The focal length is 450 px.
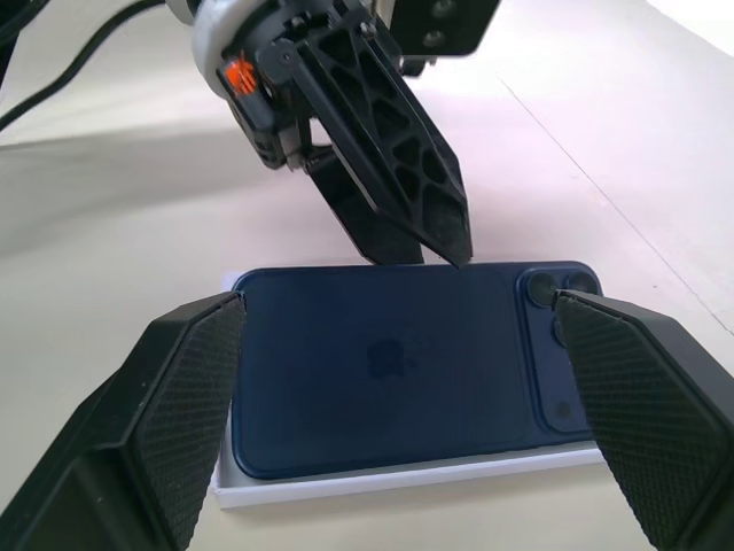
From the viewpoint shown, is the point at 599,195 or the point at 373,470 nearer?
the point at 373,470

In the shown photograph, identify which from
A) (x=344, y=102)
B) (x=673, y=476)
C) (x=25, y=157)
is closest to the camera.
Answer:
(x=673, y=476)

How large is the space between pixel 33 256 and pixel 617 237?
32.4 centimetres

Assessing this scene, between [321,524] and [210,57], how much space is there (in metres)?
0.162

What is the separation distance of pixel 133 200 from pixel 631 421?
0.248 metres

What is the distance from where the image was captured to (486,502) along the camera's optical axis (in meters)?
0.159

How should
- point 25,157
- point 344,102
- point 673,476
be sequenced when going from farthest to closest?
point 25,157 → point 344,102 → point 673,476

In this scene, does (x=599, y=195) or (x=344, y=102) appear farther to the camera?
(x=599, y=195)

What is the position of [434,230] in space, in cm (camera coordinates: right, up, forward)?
(2.1, 1.3, 13.2)

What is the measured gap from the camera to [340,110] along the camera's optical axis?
12.8 cm

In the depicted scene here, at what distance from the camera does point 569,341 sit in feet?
0.306

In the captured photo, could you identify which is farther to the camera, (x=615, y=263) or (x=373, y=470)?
(x=615, y=263)

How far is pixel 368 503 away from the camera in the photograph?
15.6 centimetres

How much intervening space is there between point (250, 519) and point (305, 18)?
0.162m

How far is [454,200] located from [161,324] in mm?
89

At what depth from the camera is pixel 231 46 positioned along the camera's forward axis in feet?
0.488

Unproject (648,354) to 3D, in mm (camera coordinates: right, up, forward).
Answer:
(44, -12, 69)

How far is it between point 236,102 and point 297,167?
38mm

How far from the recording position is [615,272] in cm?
25.8

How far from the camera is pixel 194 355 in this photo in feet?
0.236

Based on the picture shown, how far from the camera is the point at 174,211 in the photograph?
0.792 feet

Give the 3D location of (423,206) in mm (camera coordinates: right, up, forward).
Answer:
(18, 20, 130)

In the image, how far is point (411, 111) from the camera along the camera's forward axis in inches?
5.10
